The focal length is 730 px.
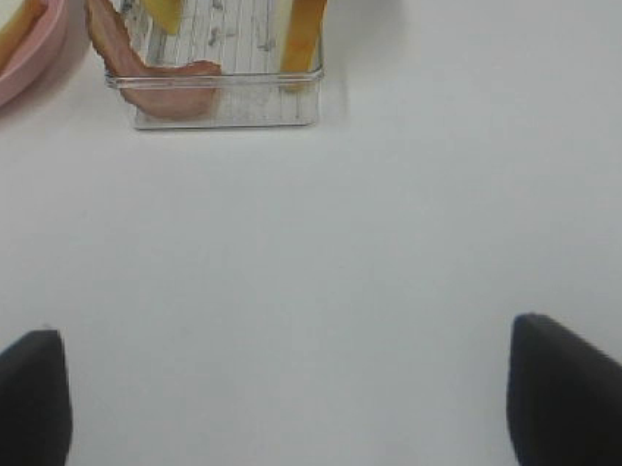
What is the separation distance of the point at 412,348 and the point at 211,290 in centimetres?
11.1

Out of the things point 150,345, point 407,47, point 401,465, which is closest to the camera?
point 401,465

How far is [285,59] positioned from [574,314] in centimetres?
22.5

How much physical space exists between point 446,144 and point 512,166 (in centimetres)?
4.1

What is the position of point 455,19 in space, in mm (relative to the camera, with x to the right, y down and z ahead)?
(104, -154, 525)

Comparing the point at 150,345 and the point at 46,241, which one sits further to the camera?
the point at 46,241

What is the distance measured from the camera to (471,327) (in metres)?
0.384

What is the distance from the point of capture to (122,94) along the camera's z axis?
1.456 feet

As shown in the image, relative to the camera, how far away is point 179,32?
1.723ft

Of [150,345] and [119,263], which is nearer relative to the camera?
[150,345]

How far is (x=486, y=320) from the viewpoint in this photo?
386mm

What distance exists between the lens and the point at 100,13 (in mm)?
413

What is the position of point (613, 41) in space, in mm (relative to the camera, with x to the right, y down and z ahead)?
(207, -132, 508)

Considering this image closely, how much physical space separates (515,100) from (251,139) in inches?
6.81

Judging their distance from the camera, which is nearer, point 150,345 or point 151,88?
point 150,345

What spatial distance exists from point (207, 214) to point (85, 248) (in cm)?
7.2

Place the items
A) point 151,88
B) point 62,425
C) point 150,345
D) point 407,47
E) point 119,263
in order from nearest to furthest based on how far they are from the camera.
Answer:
point 62,425 < point 150,345 < point 119,263 < point 151,88 < point 407,47

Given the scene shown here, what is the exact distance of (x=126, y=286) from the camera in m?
0.403

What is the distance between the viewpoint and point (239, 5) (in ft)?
1.781

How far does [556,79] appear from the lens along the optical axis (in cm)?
48.7

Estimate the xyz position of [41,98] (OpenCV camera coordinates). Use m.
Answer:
(-0.184, -0.092, 0.490)

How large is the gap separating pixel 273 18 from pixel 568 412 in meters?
0.471

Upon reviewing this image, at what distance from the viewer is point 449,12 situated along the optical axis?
53.1 centimetres
